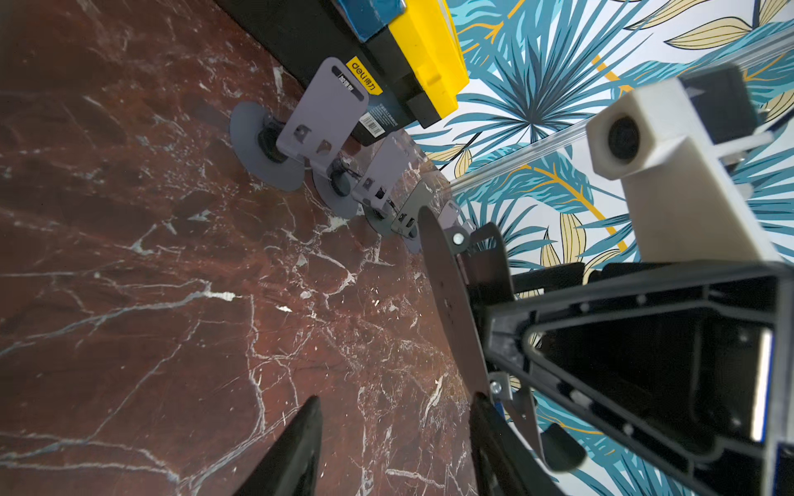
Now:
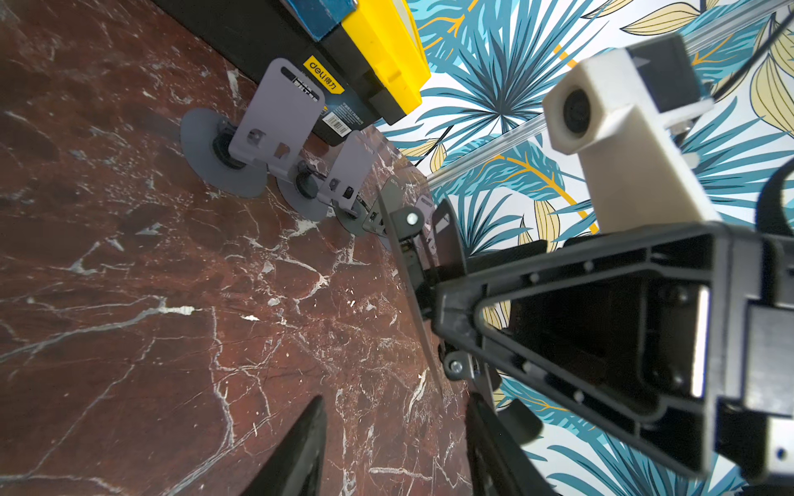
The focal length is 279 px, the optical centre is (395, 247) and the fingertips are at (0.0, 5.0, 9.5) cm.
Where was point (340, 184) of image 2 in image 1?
[374, 184]
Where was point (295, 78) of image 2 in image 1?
[344, 78]
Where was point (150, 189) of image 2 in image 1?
[202, 177]
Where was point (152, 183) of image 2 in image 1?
[203, 171]
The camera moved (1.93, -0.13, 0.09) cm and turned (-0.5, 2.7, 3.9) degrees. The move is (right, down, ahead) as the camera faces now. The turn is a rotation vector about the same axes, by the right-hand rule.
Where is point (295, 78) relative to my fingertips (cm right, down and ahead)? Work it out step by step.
Match in image 1: (344, 78)
Lens distortion: small, but non-square pixels can throw off triangulation
Depth by eye ≈ 23.0 cm
Right of the camera ≈ -8.3 cm
Down from the camera ≈ -13.0 cm
From the fingertips = (right, down, depth) − fingertips = (-8.3, -13.0, 23.0) − (0.0, 5.0, 9.5) = (-8.3, -18.0, 13.5) cm
If I closed now, would that point be between the fingertips? no
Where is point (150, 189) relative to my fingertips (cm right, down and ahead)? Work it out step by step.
Match in image 1: (202, 177)
Lens distortion: small
With the camera's turn undone = (202, 177) rotated by (0.5, -2.7, -3.9) degrees = (177, 186)
Shift in x = 177 − 150 = 27 px
Pixels from centre = 177 − 395 = -218 px
Depth = (focal length × move right − pixels from centre × move ahead) ÷ shift = (279 × 1.93 − (-218) × 0.09) ÷ 27 = (538.47 − (-19.62)) ÷ 27 = 558.09 ÷ 27 = 20.7 cm
Right of the camera ≈ -18.3 cm
Down from the camera ≈ -4.0 cm
From the fingertips = (right, down, depth) − fingertips = (-18.3, -4.0, 20.7) − (0.0, 5.0, 9.5) = (-18.3, -9.0, 11.2) cm
If I closed now, would that point be between the fingertips? no
